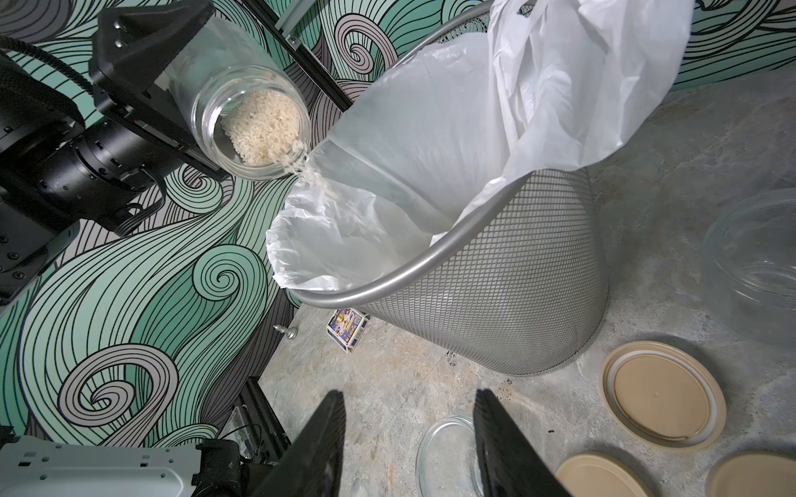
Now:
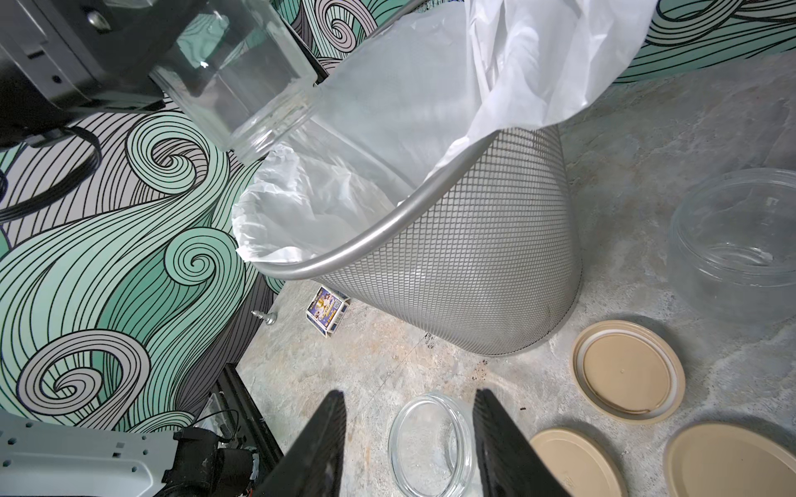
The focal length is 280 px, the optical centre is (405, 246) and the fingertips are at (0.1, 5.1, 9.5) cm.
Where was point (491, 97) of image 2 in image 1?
[525, 138]
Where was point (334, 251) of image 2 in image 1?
[372, 283]
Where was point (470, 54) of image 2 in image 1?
[493, 82]
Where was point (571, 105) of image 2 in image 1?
[606, 145]
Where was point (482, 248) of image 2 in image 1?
[512, 275]
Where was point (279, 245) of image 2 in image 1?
[313, 272]
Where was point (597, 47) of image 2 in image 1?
[630, 89]
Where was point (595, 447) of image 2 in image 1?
[630, 475]
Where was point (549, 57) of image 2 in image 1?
[581, 98]
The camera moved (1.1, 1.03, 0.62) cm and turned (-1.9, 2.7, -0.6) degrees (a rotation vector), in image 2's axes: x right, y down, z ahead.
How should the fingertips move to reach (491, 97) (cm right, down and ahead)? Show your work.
In image 1: (525, 138)
Lens distortion: small
With the camera's turn undone = (525, 138) rotated by (1.9, -2.7, 0.6) degrees = (512, 131)
Shift in y = 131 - 97 = 34 px
Pixels from centre = 131 - 246 = -115 px
Depth = (focal length · move down - pixels from centre · move ahead) / shift = (280 · 1.03 - (-115) · 0.62) / 34 = (288.4 - (-71.3)) / 34 = 359.7 / 34 = 10.6 cm
Right of the camera ≈ 3.3 cm
Down from the camera ≈ -5.3 cm
From the fingertips = (right, down, depth) - fingertips = (3.3, -5.3, 10.6) - (0.1, 5.1, 9.5) = (3.2, -10.4, 1.1) cm
Between the fingers? no
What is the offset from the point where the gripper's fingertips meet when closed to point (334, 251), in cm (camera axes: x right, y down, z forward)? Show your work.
In image 1: (372, 283)
Lens distortion: small
With the camera's turn undone = (372, 283) rotated by (1.9, -2.7, 0.6) degrees = (358, 273)
Shift in x = 358 - 334 = 24 px
Pixels from centre = 358 - 405 = -47 px
Depth = (focal length · move right - pixels from centre · move ahead) / shift = (280 · 1.1 - (-47) · 0.62) / 24 = (308 - (-29.14)) / 24 = 337.14 / 24 = 14.0 cm
Right of the camera = (x - centre x) · depth / focal length = (334 - 405) · 14.0 / 280 = -3.5 cm
Down from the camera = (y - centre y) · depth / focal length = (251 - 246) · 14.0 / 280 = 0.2 cm
From the fingertips = (right, down, depth) - fingertips = (-3.5, 0.2, 14.0) - (0.1, 5.1, 9.5) = (-3.6, -4.9, 4.5) cm
Between the fingers? no
